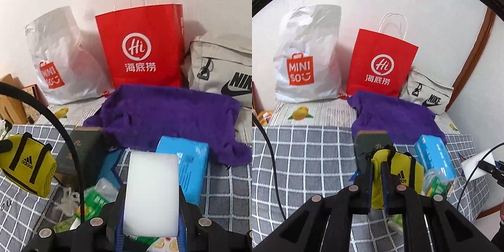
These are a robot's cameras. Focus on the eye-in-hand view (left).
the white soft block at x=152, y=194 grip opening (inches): 1.2
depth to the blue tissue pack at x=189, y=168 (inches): 10.0
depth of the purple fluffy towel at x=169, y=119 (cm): 41.9
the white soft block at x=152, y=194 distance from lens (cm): 9.2
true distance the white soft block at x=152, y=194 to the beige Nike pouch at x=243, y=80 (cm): 43.5
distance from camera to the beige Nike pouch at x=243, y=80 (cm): 38.4
